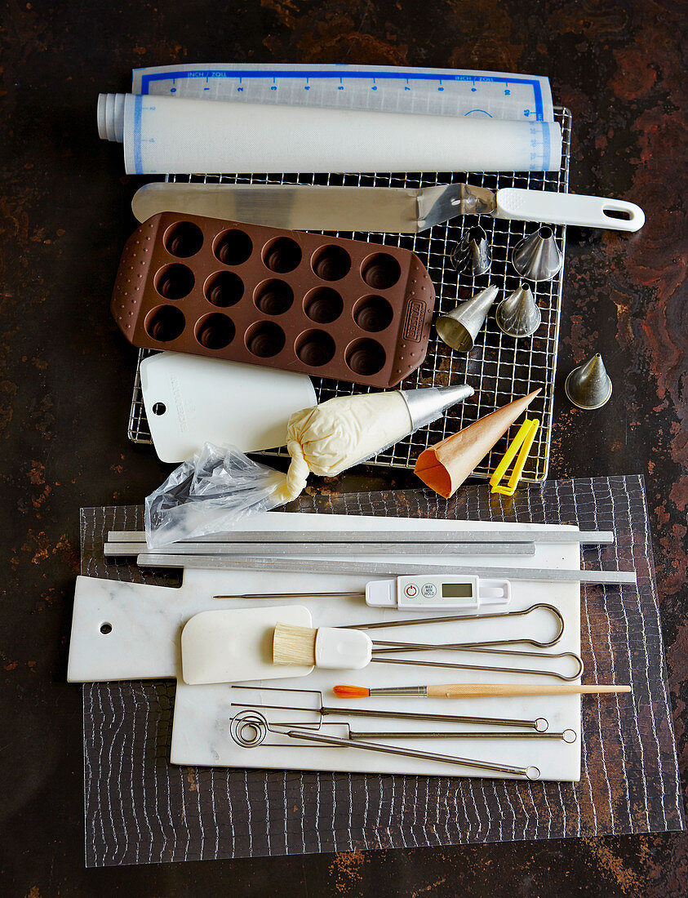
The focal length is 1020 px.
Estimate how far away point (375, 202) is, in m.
0.70
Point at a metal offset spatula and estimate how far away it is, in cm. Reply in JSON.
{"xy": [379, 207], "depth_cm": 69.6}
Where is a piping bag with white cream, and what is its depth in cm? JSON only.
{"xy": [310, 451], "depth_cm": 65.3}
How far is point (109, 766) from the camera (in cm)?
67.2
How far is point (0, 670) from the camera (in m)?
0.69
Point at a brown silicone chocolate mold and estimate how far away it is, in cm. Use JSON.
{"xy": [274, 298], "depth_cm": 70.5}
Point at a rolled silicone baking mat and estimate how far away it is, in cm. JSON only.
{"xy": [313, 140], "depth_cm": 70.6}
